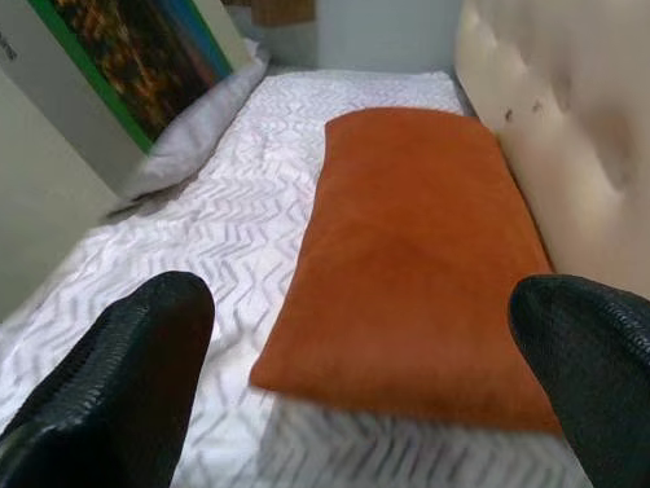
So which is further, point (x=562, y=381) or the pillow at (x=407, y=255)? The pillow at (x=407, y=255) lies farther out.
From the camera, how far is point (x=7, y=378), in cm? Looks like 42.8 cm.
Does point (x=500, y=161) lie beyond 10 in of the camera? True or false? true
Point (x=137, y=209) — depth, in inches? I'd say 25.7 in.
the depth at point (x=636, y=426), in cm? 6.6 cm.
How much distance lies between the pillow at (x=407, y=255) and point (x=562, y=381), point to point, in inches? Close to 13.1 in.
